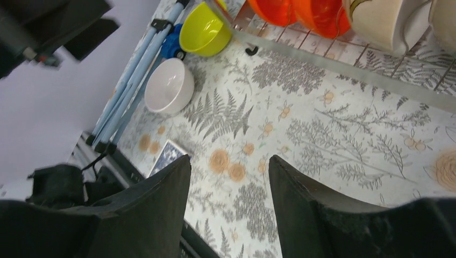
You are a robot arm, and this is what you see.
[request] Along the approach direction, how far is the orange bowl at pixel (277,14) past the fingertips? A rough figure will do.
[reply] 254 mm
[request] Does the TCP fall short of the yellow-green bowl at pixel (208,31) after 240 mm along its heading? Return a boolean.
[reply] true
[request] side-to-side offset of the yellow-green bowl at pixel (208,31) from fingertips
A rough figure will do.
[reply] 45 mm to the left
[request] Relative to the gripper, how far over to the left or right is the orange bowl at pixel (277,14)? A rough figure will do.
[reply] 67 mm to the right
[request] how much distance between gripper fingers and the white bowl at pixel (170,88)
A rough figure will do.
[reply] 378 mm
